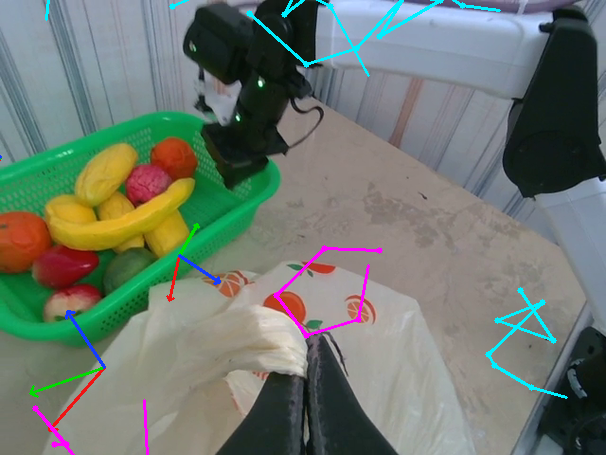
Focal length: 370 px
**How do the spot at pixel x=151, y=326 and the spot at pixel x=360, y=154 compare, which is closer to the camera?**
The spot at pixel x=151, y=326.

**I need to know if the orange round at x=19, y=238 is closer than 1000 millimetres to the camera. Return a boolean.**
True

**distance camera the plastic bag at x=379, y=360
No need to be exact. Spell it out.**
Three hundred seventy-two millimetres.

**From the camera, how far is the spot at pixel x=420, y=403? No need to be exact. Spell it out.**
Three hundred forty-six millimetres.

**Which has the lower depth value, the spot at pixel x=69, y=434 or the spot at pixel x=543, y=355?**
The spot at pixel x=69, y=434.

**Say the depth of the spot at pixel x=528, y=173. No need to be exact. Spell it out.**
Two hundred ninety-nine millimetres.

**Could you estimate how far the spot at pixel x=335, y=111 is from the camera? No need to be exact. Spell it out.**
Nine hundred six millimetres.

